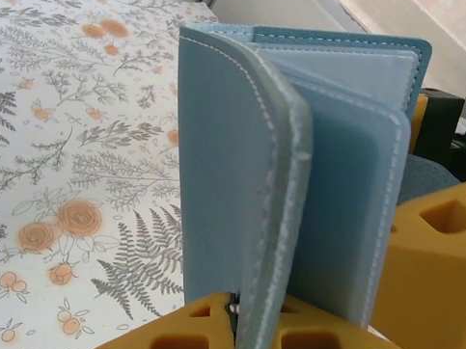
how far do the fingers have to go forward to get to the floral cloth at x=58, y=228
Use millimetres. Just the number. 213
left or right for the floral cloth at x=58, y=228 left
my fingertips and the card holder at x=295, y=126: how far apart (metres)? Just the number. 0.059
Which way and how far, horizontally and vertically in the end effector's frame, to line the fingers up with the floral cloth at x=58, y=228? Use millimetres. left by 165; down by 121
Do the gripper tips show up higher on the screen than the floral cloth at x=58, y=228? no
